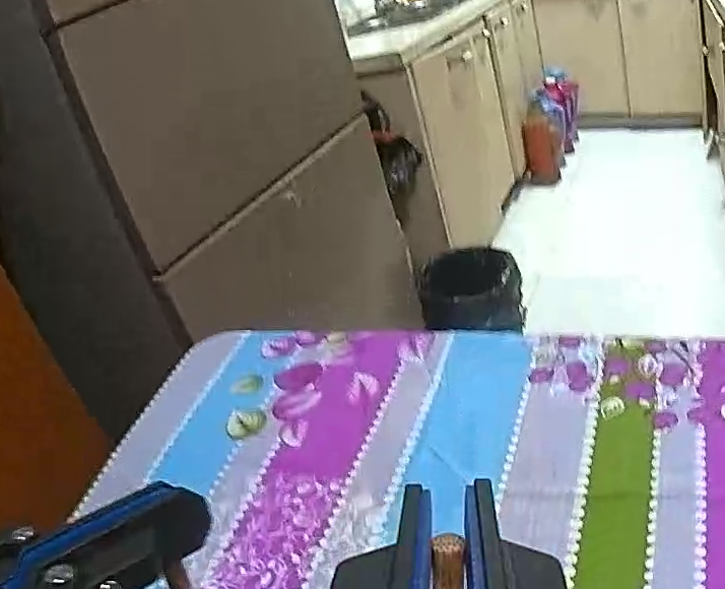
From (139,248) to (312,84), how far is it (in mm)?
431

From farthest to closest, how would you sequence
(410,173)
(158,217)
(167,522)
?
1. (410,173)
2. (158,217)
3. (167,522)

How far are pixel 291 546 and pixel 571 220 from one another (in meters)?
1.997

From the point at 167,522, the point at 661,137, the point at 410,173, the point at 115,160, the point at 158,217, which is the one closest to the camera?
the point at 167,522

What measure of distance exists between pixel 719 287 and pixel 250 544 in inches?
65.31

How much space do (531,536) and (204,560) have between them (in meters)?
0.240

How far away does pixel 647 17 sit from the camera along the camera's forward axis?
7.763ft

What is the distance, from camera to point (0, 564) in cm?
13.4

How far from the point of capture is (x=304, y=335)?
62.7cm

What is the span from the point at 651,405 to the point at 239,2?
2.623 ft

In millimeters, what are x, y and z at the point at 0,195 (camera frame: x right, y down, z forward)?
(-599, -173, 893)

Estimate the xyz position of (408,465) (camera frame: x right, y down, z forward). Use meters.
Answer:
(0.033, 0.126, 0.446)

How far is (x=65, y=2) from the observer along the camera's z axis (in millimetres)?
627

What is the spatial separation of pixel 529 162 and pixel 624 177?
402 mm

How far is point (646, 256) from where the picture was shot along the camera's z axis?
1855 millimetres

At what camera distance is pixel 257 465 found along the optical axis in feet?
1.616

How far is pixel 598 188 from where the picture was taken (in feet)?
7.665

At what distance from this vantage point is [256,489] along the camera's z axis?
1.541ft

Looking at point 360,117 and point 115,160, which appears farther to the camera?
point 360,117

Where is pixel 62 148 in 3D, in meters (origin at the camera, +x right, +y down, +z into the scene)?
(-0.406, -0.200, 0.754)

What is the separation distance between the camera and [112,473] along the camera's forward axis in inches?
21.23

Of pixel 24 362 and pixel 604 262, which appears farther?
pixel 604 262

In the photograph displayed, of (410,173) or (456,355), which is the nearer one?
(456,355)
